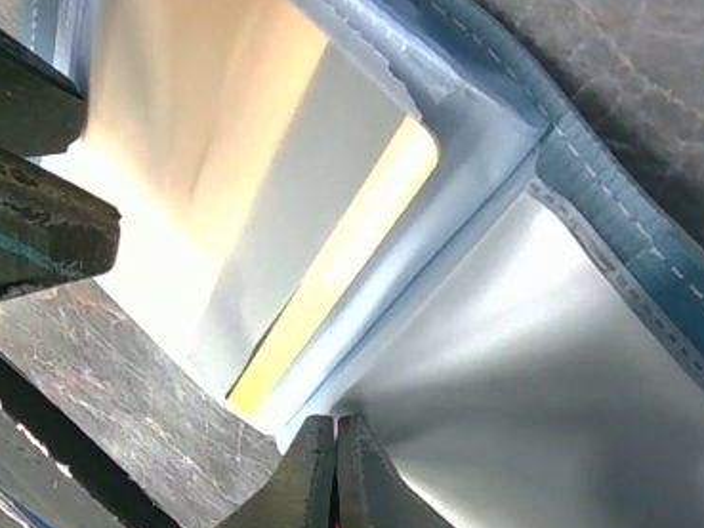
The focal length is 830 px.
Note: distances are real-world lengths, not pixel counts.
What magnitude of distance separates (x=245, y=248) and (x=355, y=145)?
0.107 feet

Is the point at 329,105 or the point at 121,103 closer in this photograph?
the point at 329,105

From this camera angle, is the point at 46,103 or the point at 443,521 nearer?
the point at 443,521

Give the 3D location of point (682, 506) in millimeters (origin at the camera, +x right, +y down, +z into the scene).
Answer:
(45, 33, 110)

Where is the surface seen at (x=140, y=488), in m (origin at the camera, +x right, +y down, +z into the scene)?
(-0.067, 0.071, 0.255)

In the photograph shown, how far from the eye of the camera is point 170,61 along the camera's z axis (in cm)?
12.4

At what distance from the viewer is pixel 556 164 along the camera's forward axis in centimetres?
9.9

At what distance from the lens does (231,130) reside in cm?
12.3

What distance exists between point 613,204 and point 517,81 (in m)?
0.019

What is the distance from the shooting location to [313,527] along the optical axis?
0.298 feet

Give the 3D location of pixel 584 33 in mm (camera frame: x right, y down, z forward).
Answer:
(26, -26, 95)

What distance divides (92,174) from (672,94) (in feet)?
0.328

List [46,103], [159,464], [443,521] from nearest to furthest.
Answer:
[443,521], [46,103], [159,464]

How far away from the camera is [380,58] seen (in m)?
0.101

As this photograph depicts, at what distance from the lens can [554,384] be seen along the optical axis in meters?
0.113

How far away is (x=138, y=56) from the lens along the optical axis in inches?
5.02

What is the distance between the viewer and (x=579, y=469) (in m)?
0.117

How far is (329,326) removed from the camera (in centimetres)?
13.2

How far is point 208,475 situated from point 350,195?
0.399ft

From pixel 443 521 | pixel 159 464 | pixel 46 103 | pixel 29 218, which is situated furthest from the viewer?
pixel 159 464

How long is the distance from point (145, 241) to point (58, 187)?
0.114ft

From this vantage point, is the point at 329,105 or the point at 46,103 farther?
the point at 46,103
